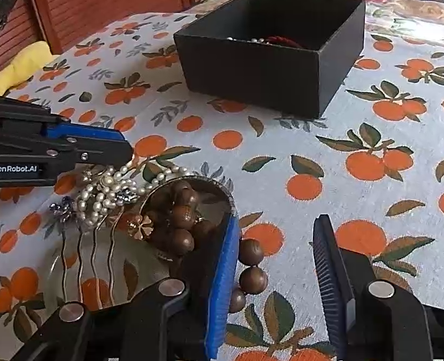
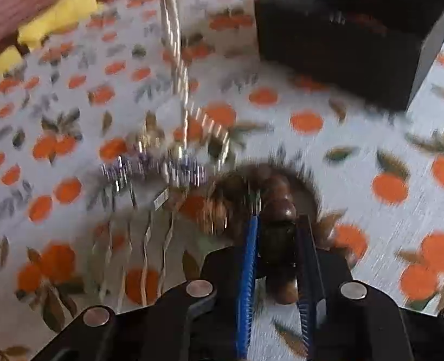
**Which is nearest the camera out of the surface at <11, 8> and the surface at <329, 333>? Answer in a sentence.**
The surface at <329, 333> is nearer the lens.

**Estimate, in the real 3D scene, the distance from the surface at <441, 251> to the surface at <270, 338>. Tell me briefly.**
Straight line: 0.094 m.

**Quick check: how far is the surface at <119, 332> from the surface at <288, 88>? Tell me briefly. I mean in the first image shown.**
Roughly 0.197 m in a straight line.

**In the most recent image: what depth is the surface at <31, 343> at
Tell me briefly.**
Maybe 0.143 m.

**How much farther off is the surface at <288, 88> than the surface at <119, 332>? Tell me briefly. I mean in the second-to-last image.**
Approximately 0.152 m.

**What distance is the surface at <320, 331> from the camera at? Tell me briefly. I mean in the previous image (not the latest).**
Close to 0.138 m.

